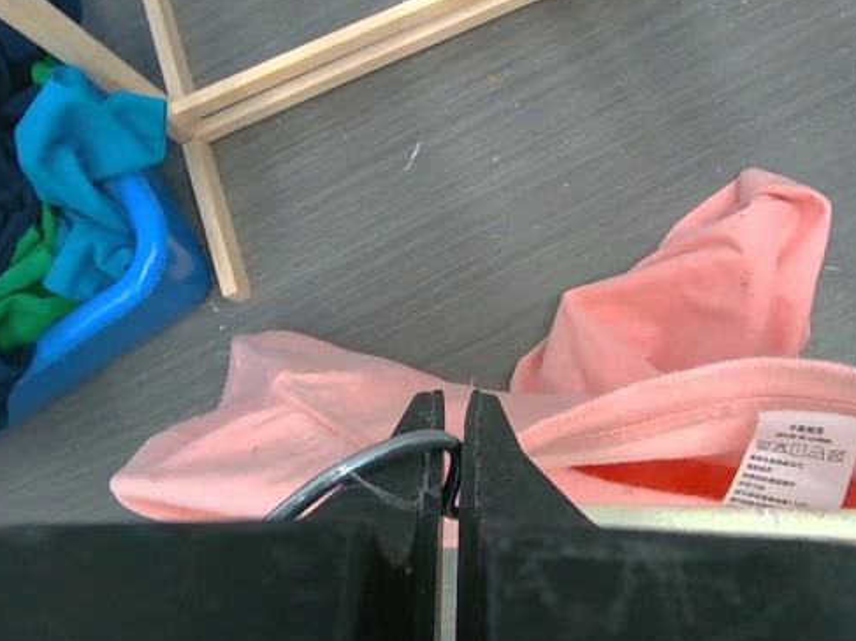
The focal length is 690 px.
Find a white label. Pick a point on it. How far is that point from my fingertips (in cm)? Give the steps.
Where the fingertips would meet: pixel (448, 408), depth ≈ 14.9 cm
White label: pixel (800, 457), depth ≈ 16.8 cm
Ahead = object depth − fingertip depth = 16.8 − 14.9 = 1.9 cm
Right of the fingertips ≈ 8.6 cm
Down from the fingertips ≈ 1.5 cm
Distance = √(ahead² + right² + down²) = √(1.9² + 8.6² + 1.5²) = 8.9 cm
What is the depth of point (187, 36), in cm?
55.3
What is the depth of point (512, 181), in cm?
49.1
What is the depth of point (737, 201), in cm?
45.0
